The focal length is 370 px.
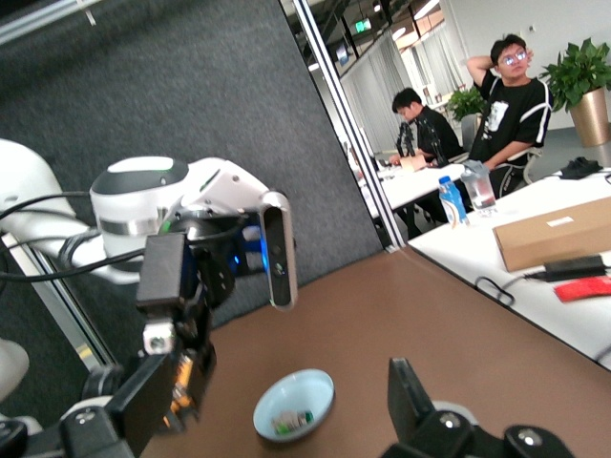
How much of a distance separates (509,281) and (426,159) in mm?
1910

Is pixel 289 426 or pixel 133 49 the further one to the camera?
pixel 133 49

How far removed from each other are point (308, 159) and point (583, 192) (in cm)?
91.6

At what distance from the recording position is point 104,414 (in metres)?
0.11

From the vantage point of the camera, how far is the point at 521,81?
246.5 centimetres

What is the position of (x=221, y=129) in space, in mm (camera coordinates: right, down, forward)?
(-318, -372, 1350)

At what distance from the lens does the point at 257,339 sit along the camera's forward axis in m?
1.18

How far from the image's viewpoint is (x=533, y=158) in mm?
2423

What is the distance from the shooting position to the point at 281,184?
55.17 inches

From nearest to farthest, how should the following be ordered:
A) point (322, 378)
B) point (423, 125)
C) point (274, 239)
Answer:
point (274, 239) → point (322, 378) → point (423, 125)

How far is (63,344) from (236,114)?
40.99 inches

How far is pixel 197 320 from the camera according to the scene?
336mm

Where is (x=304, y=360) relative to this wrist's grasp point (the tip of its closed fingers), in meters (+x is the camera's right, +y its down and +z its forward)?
(0.001, 0.274, 0.788)

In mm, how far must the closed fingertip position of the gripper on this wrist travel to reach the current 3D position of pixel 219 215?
244

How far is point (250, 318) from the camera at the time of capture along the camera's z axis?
4.494 feet

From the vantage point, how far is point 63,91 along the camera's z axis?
4.179 ft

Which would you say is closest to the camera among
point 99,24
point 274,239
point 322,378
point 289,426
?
point 274,239

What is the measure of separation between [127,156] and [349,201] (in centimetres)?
83.6

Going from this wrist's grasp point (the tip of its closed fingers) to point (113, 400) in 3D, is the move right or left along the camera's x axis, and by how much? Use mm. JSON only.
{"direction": "left", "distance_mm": 51}

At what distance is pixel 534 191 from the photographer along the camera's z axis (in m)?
1.34

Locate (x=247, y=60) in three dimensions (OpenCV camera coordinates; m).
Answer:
(-0.216, -0.612, 1.321)

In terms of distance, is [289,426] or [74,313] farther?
[74,313]

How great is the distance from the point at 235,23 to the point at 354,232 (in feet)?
2.87

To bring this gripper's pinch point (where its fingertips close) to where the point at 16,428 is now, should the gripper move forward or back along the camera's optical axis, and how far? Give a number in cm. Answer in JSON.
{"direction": "back", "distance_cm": 6.1}

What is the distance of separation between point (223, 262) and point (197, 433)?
0.67 meters

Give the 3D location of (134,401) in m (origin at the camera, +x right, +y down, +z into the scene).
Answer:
(-0.055, 0.054, 0.116)

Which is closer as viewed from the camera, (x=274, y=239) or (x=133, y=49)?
(x=274, y=239)
